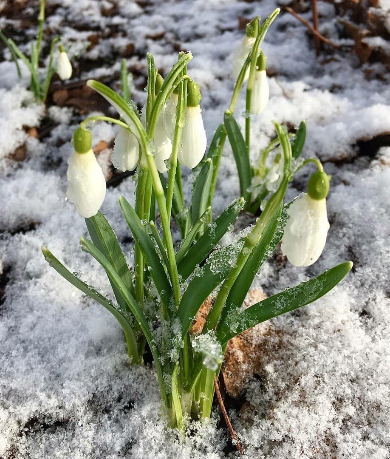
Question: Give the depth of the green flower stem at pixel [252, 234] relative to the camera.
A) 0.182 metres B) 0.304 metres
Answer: A) 0.182 metres

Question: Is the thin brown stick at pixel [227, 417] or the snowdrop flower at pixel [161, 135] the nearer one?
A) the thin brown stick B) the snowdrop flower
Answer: B) the snowdrop flower

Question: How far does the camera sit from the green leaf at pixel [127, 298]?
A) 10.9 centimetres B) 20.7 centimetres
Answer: B) 20.7 centimetres

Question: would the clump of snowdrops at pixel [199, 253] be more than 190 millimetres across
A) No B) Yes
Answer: A) No

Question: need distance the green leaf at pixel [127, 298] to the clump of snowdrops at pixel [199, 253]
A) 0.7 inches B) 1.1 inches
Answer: B) 1.1 inches

